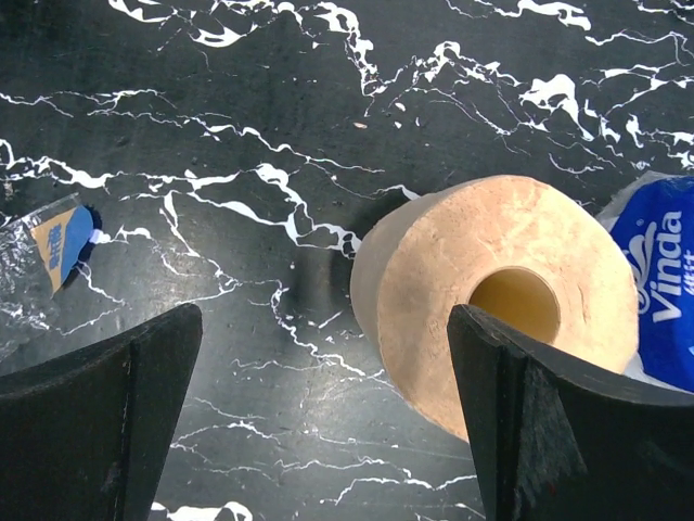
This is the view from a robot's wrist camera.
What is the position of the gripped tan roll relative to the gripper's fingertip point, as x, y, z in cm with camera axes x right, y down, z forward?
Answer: 7.0, -2.5, 2.1
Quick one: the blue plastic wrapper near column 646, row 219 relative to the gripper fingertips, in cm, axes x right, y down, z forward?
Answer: 16.2, -4.0, 6.8
